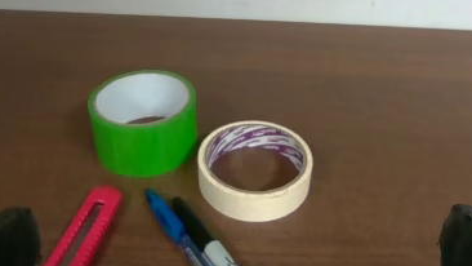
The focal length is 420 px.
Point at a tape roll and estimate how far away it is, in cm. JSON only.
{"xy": [143, 102], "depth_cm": 39.0}
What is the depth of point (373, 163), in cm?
35.6
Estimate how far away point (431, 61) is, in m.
0.517
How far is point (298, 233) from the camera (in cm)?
29.2
